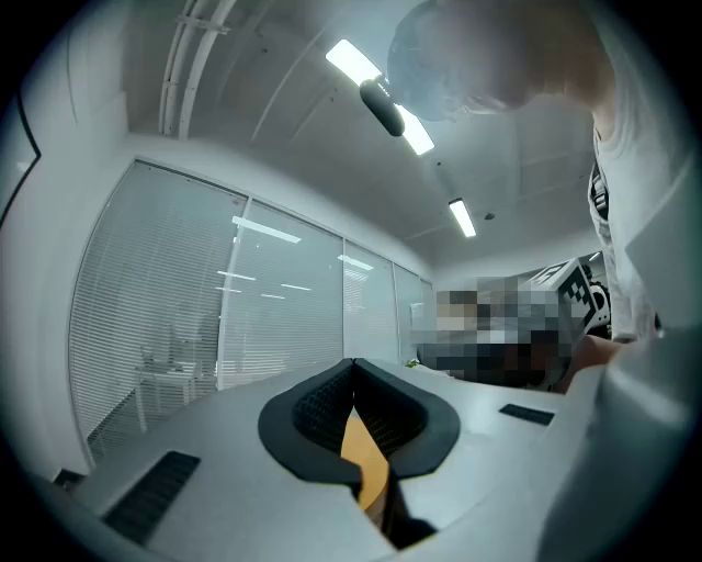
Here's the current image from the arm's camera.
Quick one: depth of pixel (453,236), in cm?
about 409 cm
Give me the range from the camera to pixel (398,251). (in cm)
about 319 cm
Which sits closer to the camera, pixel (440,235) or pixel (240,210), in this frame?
pixel (240,210)
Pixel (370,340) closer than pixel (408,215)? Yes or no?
yes
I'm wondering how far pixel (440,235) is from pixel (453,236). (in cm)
about 41 cm
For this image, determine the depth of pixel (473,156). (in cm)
about 202 cm
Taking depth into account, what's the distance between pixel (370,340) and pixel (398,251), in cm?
about 189 cm
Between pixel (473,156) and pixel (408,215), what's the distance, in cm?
about 179 cm
